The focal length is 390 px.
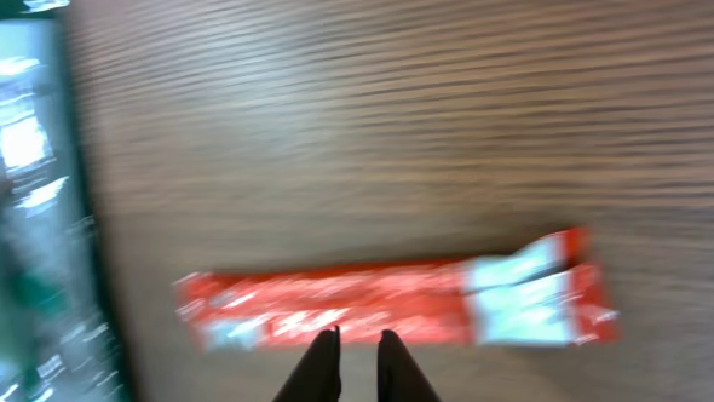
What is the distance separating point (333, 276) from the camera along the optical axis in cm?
14.1

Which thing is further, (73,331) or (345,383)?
(73,331)

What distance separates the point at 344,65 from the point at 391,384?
0.298 ft

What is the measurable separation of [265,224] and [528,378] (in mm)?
104

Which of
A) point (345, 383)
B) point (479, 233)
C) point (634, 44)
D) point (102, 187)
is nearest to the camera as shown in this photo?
point (634, 44)

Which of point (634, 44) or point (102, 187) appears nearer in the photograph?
point (634, 44)

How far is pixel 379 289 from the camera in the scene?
134mm

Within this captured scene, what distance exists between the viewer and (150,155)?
0.16 metres

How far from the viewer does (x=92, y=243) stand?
0.18m

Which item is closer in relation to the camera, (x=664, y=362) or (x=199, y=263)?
(x=664, y=362)

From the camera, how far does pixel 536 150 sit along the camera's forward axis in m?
0.11

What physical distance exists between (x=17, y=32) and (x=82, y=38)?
0.03m

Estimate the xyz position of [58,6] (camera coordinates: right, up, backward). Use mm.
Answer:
(-118, 77, -154)

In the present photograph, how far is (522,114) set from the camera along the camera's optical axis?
0.11 m

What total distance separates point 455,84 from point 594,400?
106 mm

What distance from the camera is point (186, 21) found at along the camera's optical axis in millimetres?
136

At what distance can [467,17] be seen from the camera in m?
0.10

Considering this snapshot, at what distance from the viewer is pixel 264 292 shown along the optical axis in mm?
154

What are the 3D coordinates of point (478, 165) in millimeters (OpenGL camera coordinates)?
(35, 10, -113)

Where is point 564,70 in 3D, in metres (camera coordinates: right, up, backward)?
(0.053, 0.033, -0.100)

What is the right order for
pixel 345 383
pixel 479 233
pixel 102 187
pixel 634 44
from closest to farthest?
pixel 634 44, pixel 479 233, pixel 345 383, pixel 102 187

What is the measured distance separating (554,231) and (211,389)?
16.8 centimetres

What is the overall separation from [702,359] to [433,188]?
0.09 metres
